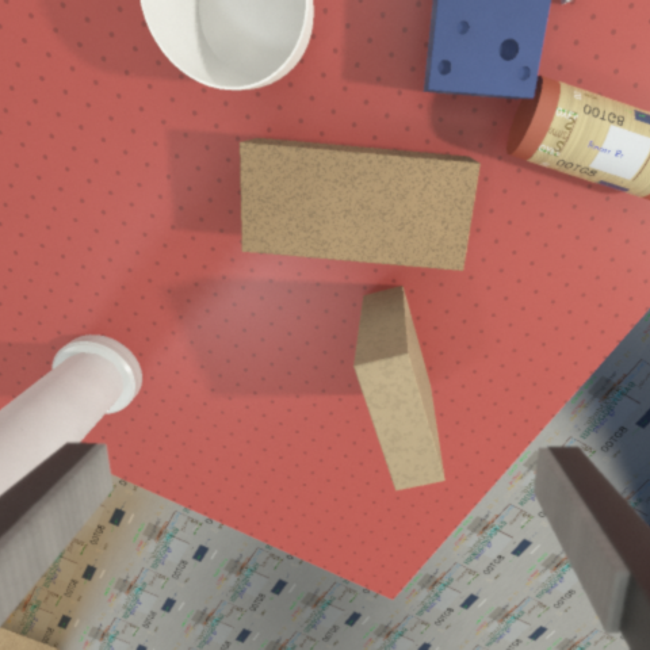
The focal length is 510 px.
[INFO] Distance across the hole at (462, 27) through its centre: 0.01 meters
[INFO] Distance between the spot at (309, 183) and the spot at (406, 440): 0.22 meters
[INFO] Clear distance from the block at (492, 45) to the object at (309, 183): 0.05 meters
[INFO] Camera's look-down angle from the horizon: 66 degrees
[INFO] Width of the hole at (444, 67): 0.01 meters
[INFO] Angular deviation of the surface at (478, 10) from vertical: 90 degrees
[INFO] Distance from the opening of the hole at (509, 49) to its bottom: 0.01 meters
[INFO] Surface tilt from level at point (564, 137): 13 degrees
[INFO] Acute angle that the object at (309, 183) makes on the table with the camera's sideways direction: 3 degrees
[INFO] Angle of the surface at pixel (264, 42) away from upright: 90 degrees
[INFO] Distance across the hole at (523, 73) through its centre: 0.01 meters
